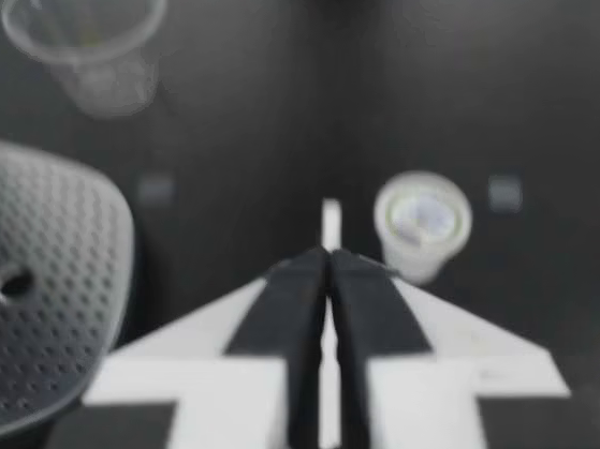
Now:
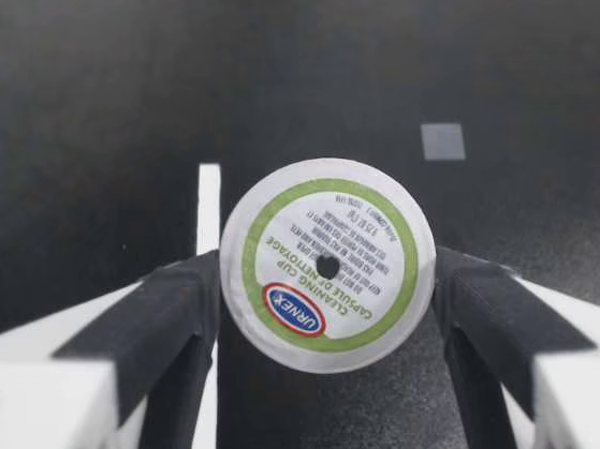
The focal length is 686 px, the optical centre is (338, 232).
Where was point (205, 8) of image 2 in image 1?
[328, 90]
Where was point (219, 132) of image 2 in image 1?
[338, 177]
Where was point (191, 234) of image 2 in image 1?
[317, 247]
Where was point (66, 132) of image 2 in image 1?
[227, 173]
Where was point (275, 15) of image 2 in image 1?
[380, 96]
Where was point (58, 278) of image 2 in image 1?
[221, 273]
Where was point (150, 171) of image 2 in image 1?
[288, 202]
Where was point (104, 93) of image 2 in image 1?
[255, 147]
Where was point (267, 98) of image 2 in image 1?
[374, 154]
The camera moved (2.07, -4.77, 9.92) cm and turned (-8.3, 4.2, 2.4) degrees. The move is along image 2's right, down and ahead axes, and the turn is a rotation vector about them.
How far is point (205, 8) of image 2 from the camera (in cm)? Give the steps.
Same point in image 1: (328, 90)
Lens distortion: small
With the camera's turn undone = (328, 90) rotated by (8.3, -4.2, -2.4) degrees = (268, -17)
Disparity in x = 268 - 205 = 63 px
Pixels from centre = 268 - 338 = -70 px
Depth = (focal length * move right - pixels from centre * move ahead) / disparity = (686 * 2.07 - (-70) * 9.92) / 63 = (1420.02 - (-694.4)) / 63 = 2114.42 / 63 = 33.6 cm
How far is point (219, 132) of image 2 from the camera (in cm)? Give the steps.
Same point in image 1: (338, 177)
Lens distortion: small
With the camera's turn undone = (338, 177) rotated by (8.3, -4.2, -2.4) degrees = (282, 76)
Disparity in x = 282 - 219 = 63 px
Pixels from centre = 282 - 338 = -56 px
Depth = (focal length * move right - pixels from centre * move ahead) / disparity = (686 * 2.07 - (-56) * 9.92) / 63 = (1420.02 - (-555.52)) / 63 = 1975.54 / 63 = 31.4 cm
